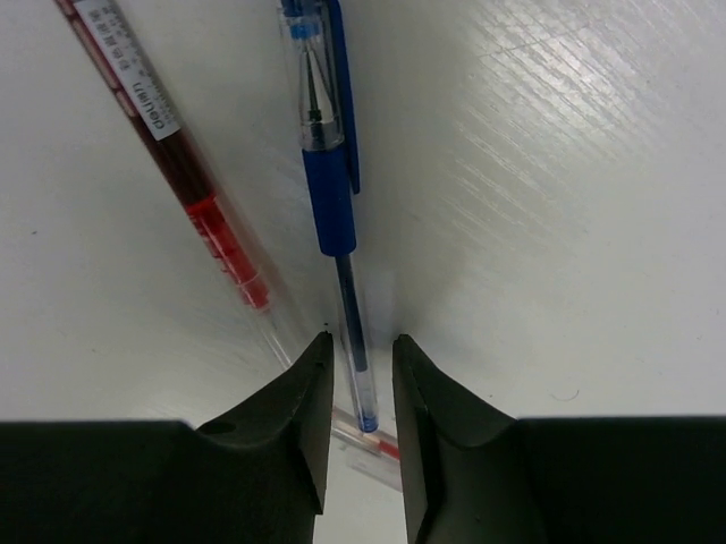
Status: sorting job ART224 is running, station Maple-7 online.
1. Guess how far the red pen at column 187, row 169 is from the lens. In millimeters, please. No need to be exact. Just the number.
112
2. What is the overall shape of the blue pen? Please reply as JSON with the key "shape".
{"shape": "long thin cylinder"}
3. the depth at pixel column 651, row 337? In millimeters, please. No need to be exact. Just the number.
141
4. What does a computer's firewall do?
Filters network traffic to block unwanted connections
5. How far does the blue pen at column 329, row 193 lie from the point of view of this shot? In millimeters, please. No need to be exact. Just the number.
111
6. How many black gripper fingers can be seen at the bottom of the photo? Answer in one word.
Two
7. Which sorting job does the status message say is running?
The job that is running is ART224.
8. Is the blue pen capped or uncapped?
The blue pen is capped, with its metal tip covered by the clear cap.
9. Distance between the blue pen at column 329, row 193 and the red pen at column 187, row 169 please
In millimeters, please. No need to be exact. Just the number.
36
